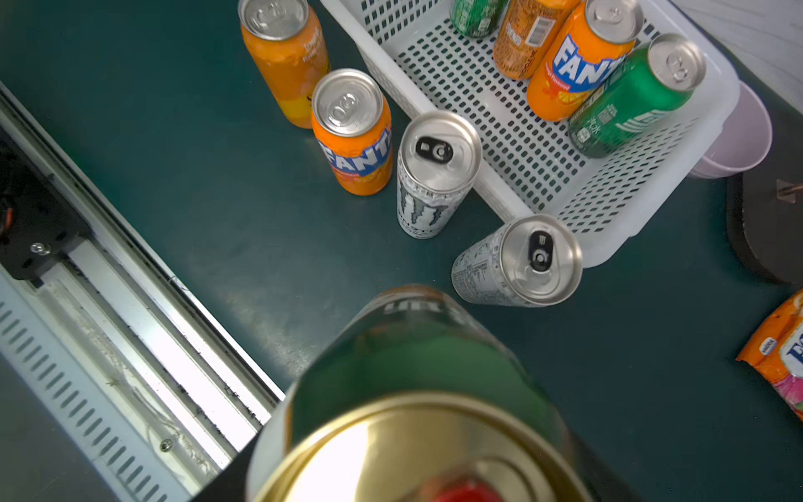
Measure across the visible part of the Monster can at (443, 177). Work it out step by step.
Physical size ~ 5.2 cm
Edges: (396, 164), (472, 186)
Apparent size = sqrt((472 - 396)**2 + (186 - 164)**2) = 79 px
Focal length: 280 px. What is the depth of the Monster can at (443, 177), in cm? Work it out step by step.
Depth = focal length * physical size / apparent size = 280 * 5.2 / 79 = 18.4 cm
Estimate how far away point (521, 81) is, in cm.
37.0
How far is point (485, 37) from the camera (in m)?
0.369
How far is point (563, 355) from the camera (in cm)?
31.7
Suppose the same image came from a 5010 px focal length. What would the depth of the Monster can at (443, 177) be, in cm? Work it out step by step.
Depth = focal length * physical size / apparent size = 5010 * 5.2 / 79 = 329.8 cm
